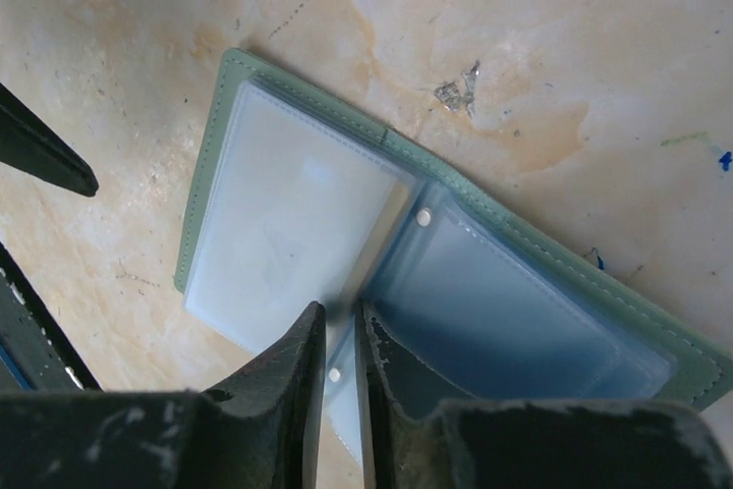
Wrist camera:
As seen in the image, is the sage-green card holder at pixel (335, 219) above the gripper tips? yes
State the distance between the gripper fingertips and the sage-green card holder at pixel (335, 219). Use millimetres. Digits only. 31
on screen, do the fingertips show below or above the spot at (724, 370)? above
